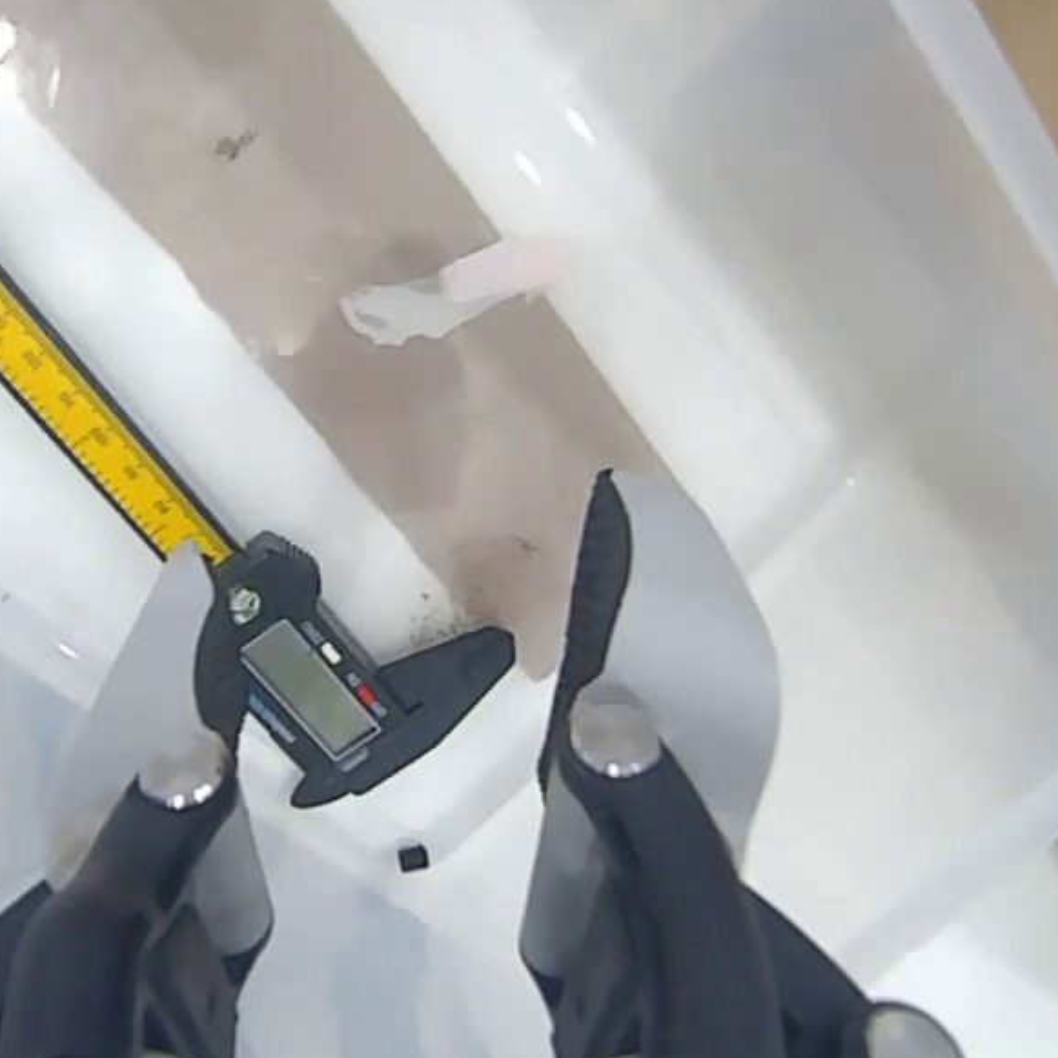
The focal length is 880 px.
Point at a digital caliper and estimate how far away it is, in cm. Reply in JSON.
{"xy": [319, 687], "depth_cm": 21.1}
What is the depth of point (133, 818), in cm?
8.4
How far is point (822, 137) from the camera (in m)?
0.194
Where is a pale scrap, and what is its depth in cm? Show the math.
Position in the image: (447, 295)
Opposite edges: (353, 330), (561, 256)
Span in pixels = √((561 - 353)² + (330 - 256)²) = 221 px
Physical span ≈ 5.0 cm
Distance = focal length · physical span / span in pixels = 880 · 5.0 / 221 = 19.9 cm
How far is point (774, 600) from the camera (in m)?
0.241
